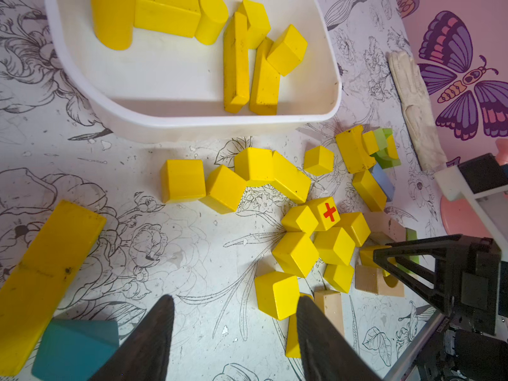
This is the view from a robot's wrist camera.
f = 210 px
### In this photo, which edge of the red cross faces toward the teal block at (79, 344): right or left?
left

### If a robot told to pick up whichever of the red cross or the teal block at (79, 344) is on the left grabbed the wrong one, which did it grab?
the red cross

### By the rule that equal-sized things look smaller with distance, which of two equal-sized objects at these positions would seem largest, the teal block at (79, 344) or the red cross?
the teal block

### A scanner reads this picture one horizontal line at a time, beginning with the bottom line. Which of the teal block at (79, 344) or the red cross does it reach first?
the teal block

